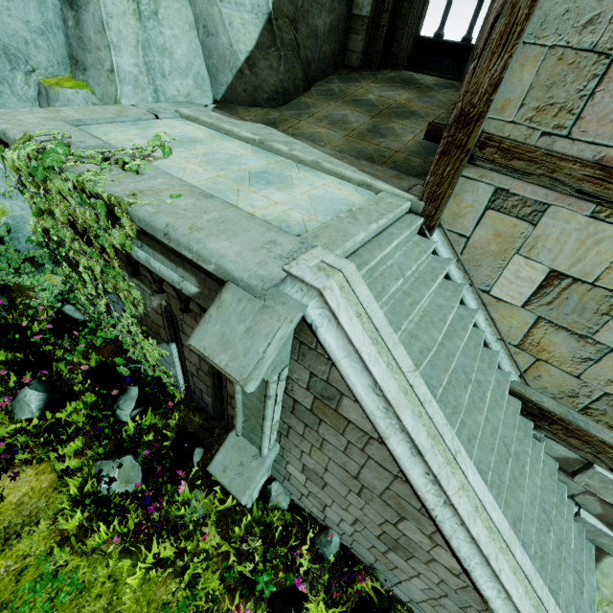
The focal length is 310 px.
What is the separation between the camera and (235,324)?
7.58 ft

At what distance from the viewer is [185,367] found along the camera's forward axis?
511cm

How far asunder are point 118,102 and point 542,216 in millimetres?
7157

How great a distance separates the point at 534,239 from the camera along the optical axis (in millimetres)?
3494

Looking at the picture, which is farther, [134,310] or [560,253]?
[134,310]

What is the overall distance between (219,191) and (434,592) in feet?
16.3

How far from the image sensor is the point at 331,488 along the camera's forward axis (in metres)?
3.52

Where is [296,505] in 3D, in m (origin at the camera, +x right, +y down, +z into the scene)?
(-0.15, 2.93, 4.52)

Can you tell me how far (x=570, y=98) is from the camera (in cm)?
282

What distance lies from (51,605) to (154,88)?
312 inches

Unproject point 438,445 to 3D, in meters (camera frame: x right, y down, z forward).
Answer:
(1.15, 1.21, 2.67)

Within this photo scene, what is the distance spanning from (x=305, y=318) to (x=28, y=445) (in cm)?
478

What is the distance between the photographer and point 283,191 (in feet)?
12.5

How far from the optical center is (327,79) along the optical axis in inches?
284

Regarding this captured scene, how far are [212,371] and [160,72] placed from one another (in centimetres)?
584

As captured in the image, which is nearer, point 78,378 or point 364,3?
point 78,378

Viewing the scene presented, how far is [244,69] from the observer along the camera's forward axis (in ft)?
19.2

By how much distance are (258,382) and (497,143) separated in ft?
11.3

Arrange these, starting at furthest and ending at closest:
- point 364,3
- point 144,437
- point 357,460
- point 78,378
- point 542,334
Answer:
point 364,3 → point 78,378 → point 144,437 → point 542,334 → point 357,460

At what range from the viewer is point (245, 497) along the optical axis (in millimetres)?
3744

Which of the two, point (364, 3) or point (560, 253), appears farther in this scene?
point (364, 3)

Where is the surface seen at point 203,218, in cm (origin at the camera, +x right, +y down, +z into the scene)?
(-96, -82, 287)

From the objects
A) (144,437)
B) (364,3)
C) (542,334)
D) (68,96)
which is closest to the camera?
(542,334)
